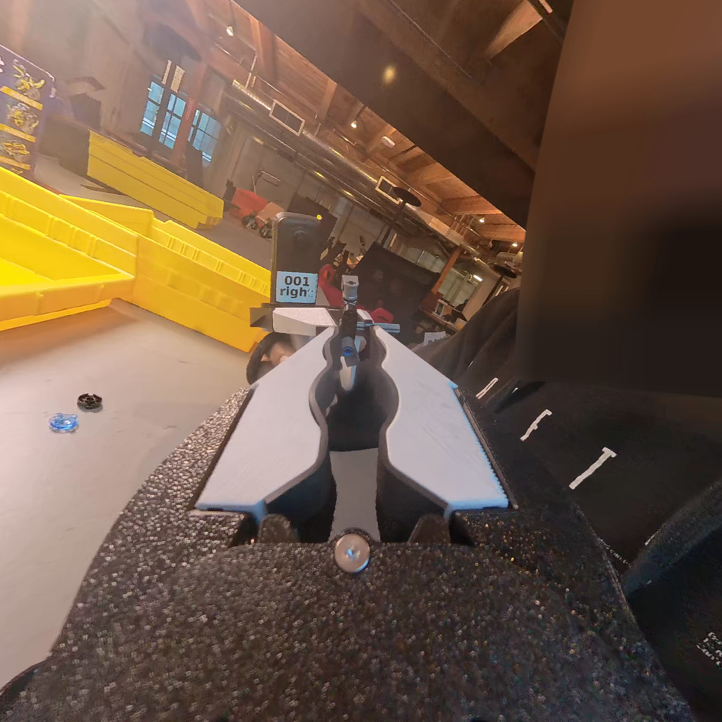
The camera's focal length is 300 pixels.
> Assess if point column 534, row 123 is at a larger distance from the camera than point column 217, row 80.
No.
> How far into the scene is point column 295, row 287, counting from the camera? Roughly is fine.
About 30cm.
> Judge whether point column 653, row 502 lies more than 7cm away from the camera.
Yes.
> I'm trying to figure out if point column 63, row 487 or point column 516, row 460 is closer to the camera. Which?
Point column 516, row 460.
